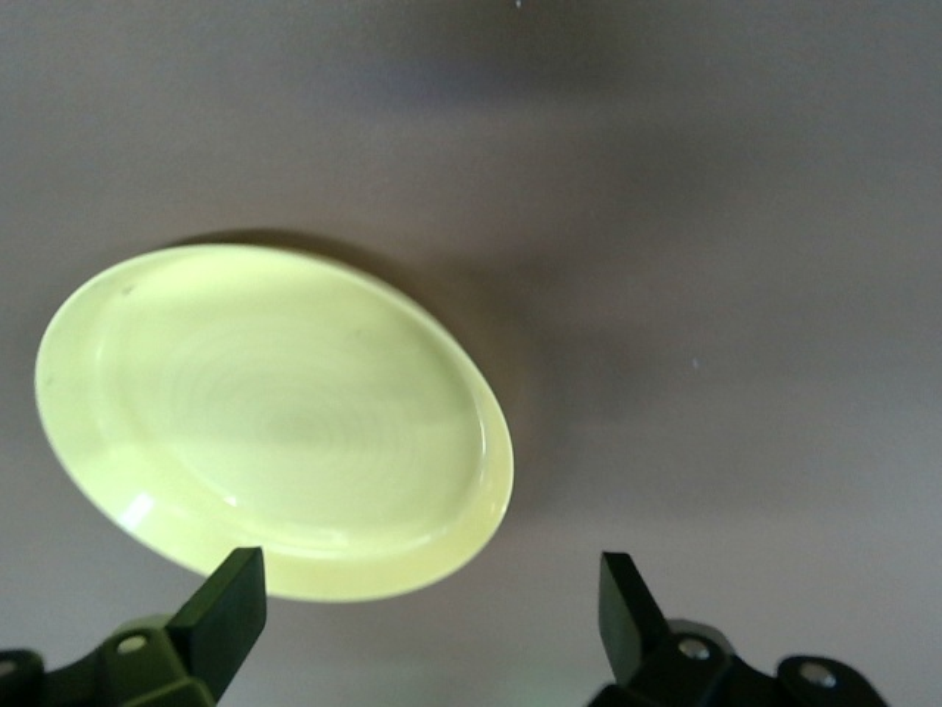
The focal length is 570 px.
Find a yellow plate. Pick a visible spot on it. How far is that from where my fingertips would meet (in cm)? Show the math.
Where the fingertips would meet: at (437, 563), depth ~ 16.4 cm
Yellow plate: at (237, 394), depth ~ 22.9 cm
Ahead = object depth - fingertip depth = 22.9 - 16.4 = 6.5 cm
Right of the fingertips ~ -8.5 cm
Down from the fingertips ~ -4.4 cm
Straight-line distance = sqrt(ahead**2 + right**2 + down**2) = sqrt(6.5**2 + (-8.5)**2 + (-4.4)**2) = 11.6 cm
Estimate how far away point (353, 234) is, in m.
0.19
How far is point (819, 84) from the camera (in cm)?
15.9
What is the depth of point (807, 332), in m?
0.20
